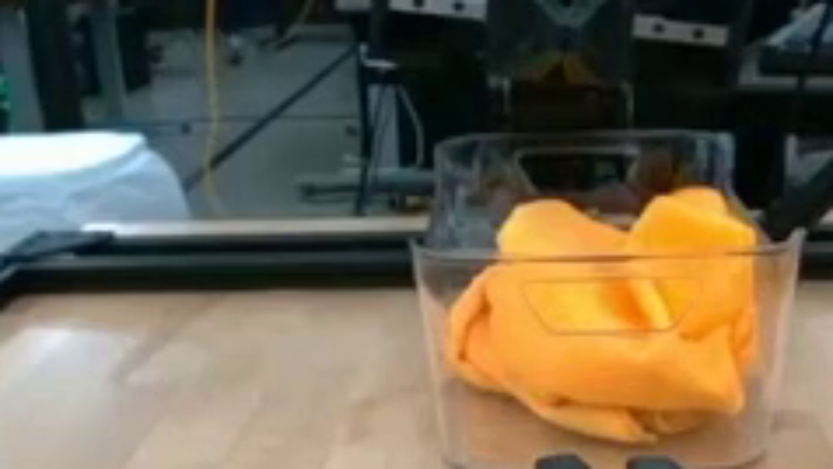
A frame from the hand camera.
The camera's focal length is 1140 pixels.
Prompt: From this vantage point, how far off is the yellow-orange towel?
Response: 51.5 centimeters

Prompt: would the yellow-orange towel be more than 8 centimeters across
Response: yes

